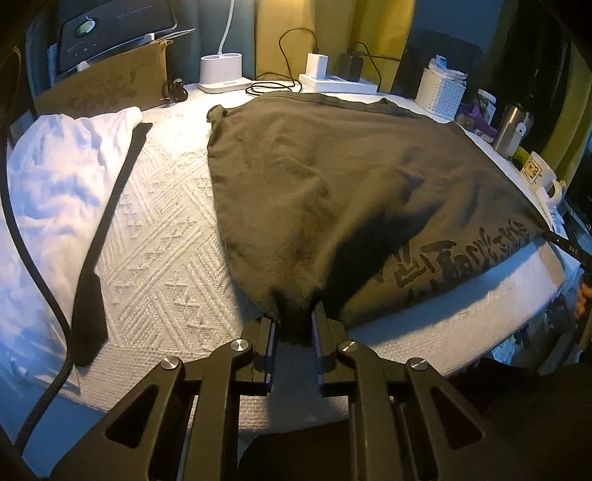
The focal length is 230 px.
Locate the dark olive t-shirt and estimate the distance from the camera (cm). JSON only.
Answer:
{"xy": [333, 192], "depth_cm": 17.7}

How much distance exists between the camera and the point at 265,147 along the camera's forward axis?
207mm

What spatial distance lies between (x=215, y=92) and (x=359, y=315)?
0.45 m

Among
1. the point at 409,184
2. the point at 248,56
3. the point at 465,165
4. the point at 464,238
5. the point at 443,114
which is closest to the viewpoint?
the point at 464,238

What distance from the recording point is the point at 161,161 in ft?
0.69

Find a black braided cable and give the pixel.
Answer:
(33,266)

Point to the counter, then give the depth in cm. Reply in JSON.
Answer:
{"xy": [155, 237], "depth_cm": 15.4}

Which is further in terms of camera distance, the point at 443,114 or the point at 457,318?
the point at 443,114

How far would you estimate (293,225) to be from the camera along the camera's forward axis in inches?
5.74

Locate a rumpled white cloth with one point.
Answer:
(56,178)

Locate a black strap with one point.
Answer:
[89,314]

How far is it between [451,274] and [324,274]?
0.347 feet

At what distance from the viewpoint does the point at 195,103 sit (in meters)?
0.31

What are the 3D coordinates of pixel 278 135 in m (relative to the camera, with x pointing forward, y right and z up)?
(0.217, -0.017, 0.113)

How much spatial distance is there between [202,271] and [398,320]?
5.43 inches

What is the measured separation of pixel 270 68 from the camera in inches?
16.15

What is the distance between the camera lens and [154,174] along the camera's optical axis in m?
0.20

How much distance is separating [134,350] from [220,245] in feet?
0.32

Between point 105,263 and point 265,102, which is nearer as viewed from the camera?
point 105,263

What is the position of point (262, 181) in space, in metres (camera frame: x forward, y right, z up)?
(0.180, -0.026, 0.051)

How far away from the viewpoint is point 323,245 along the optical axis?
0.14 meters

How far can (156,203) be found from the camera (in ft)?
0.57
